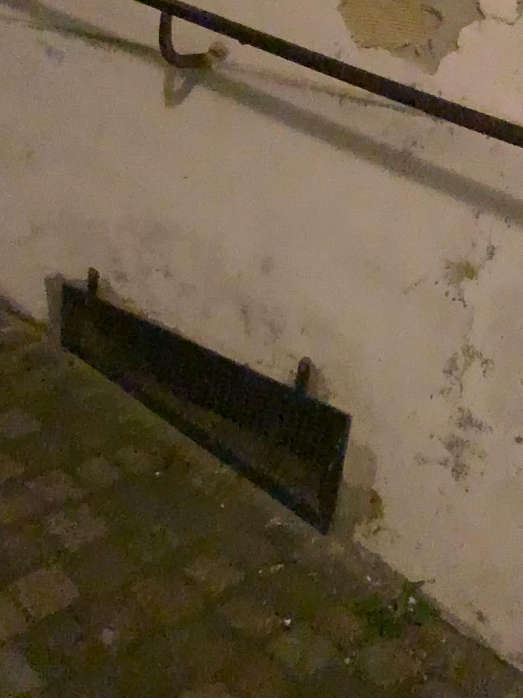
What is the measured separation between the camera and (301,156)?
161cm

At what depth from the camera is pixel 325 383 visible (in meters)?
1.70

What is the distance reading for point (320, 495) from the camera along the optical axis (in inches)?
74.9

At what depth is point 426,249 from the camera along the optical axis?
1.49 metres

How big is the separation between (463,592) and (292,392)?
46 cm

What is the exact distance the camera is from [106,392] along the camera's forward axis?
6.77 feet

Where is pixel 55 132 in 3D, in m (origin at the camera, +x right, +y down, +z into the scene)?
(-0.42, -0.44, 2.03)

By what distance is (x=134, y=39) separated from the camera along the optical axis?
1.81 m

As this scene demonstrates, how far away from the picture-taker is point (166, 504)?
5.83 feet

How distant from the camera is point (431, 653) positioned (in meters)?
1.56

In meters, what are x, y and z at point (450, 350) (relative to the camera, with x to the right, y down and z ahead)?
(0.29, 0.00, 1.51)

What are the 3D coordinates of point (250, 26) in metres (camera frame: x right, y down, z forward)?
(-0.02, -0.53, 1.63)

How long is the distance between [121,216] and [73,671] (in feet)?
2.96

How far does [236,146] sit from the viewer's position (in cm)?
170

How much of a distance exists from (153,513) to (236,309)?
1.29 ft
